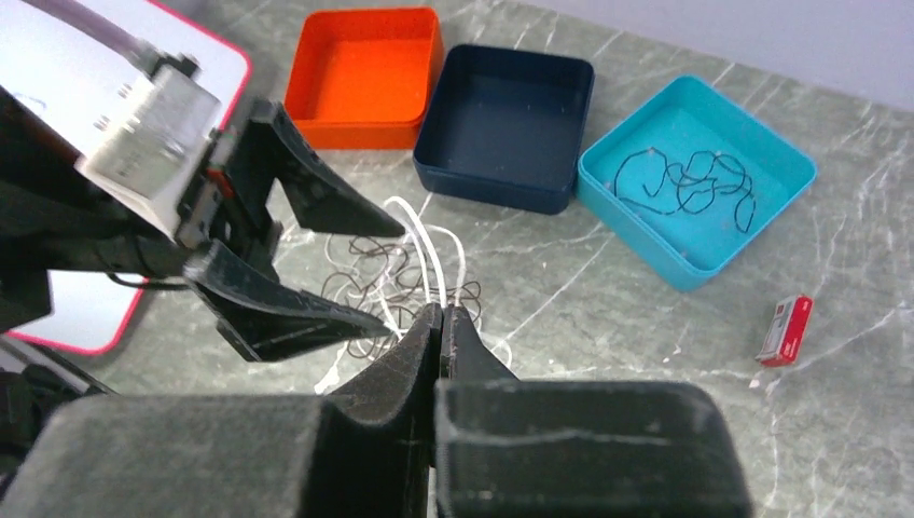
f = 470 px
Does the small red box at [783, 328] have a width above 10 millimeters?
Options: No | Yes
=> Yes
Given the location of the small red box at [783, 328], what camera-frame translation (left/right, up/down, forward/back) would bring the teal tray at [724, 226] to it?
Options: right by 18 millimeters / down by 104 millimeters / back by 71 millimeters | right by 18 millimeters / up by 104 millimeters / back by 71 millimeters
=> right by 18 millimeters / down by 104 millimeters / back by 71 millimeters
